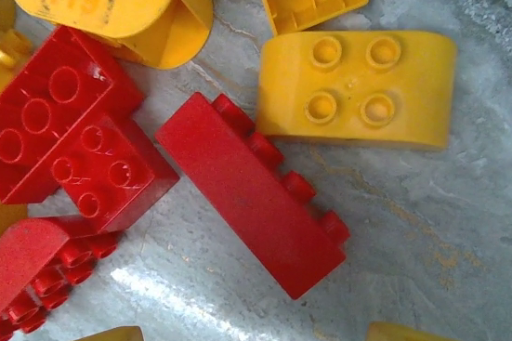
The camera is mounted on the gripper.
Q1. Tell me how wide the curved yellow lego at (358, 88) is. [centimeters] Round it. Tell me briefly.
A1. Maybe 3 centimetres.

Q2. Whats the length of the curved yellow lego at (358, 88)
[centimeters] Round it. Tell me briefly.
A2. I make the curved yellow lego at (358, 88) about 6 centimetres.

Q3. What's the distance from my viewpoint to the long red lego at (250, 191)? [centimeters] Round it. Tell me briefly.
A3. Close to 10 centimetres.

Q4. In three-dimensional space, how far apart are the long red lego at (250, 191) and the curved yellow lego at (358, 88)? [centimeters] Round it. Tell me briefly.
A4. My estimate is 4 centimetres.

